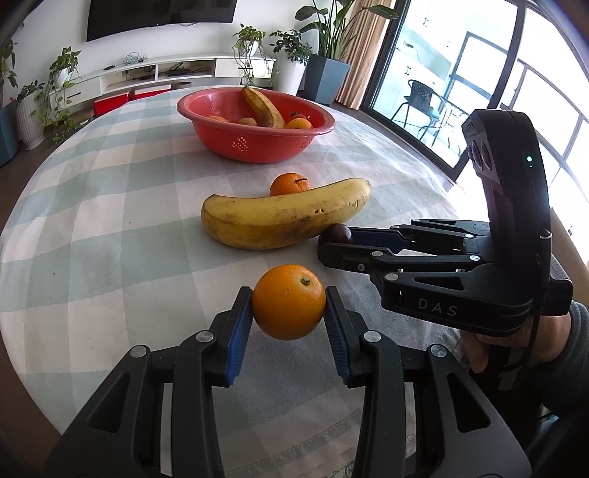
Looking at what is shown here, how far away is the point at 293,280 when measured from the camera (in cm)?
10.5

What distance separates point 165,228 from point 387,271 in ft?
0.539

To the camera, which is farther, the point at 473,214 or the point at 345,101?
the point at 345,101

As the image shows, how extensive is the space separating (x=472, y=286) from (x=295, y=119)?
0.253 meters

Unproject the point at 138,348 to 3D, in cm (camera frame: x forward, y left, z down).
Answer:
(6.3, 5.5, 4.2)

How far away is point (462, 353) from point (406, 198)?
21.0 cm

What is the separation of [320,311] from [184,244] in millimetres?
114

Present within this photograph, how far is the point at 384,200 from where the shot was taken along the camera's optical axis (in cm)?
25.8

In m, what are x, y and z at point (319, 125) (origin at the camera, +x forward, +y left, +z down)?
(0.266, -0.042, -0.140)

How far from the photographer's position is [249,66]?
1493mm

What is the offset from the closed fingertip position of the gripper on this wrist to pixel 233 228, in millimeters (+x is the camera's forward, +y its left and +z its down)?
(23, 36, -39)

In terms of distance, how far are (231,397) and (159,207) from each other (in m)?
0.162

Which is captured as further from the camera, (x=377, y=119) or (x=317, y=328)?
(x=377, y=119)

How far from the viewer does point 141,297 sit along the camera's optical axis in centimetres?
12.6

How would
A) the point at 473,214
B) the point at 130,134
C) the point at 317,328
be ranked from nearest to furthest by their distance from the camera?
the point at 317,328, the point at 130,134, the point at 473,214

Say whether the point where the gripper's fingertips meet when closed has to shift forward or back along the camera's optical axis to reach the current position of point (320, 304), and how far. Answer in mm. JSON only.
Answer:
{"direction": "back", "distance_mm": 25}

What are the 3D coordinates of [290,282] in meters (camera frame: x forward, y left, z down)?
(0.104, -0.002, 0.022)

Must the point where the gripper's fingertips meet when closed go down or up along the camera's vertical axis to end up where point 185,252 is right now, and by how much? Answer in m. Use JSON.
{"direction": "up", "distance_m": 0.022}

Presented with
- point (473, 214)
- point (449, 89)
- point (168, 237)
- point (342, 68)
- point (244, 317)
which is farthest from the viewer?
point (449, 89)

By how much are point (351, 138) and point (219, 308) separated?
35.7cm

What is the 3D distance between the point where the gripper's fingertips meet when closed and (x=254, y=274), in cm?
3.7

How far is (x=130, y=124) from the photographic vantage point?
0.278 metres

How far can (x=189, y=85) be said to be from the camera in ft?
5.023

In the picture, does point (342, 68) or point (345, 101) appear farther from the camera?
point (345, 101)

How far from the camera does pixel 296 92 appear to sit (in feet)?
6.302

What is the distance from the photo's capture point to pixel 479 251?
10.3cm

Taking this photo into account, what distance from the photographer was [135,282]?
13.1 centimetres
